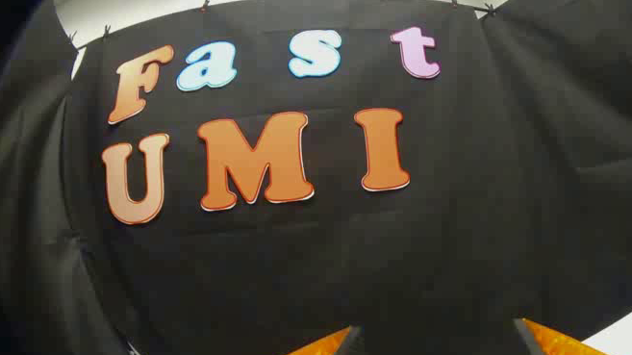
(1) Could you work out the distance between the spot at (x=480, y=108) and the spot at (x=508, y=143), in centimeters?
Solution: 22.1 centimeters.
(2) the depth at the spot at (x=480, y=108), in centimeters?
Solution: 120.8 centimeters.
(3) Let me check the distance from the spot at (x=523, y=51) to the spot at (x=582, y=53). (in centimeters)
Solution: 34.9 centimeters.
